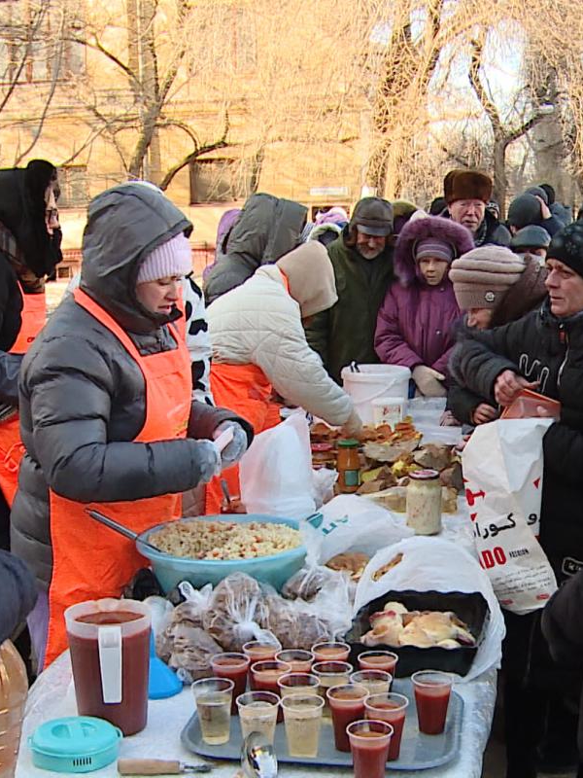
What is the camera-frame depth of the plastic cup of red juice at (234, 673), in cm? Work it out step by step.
Opposite edges: (233, 652), (233, 697)
Actual size parallel to the image plane ~ 9.1 cm
Apparent size = 697 - 652 = 45 px
Focal length ~ 990 px
Depth = focal length * actual size / apparent size = 990 * 9.1 / 45 = 200.2 cm
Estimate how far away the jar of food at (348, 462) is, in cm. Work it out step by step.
Opposite edges: (348, 437), (348, 493)
Actual size parallel to the image plane ~ 21.6 cm
Apparent size = 493 - 437 = 56 px
Depth = focal length * actual size / apparent size = 990 * 21.6 / 56 = 381.9 cm
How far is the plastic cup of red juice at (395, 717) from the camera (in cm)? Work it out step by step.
Opposite edges: (400, 693), (388, 760)
Actual size parallel to the image plane ~ 12.4 cm
Apparent size = sqrt((400 - 388)**2 + (760 - 693)**2) = 68 px
Depth = focal length * actual size / apparent size = 990 * 12.4 / 68 = 180.5 cm
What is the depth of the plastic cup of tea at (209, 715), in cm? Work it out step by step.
Opposite edges: (211, 677), (211, 745)
Actual size parallel to the image plane ~ 12.7 cm
Apparent size = 745 - 677 = 68 px
Depth = focal length * actual size / apparent size = 990 * 12.7 / 68 = 184.9 cm
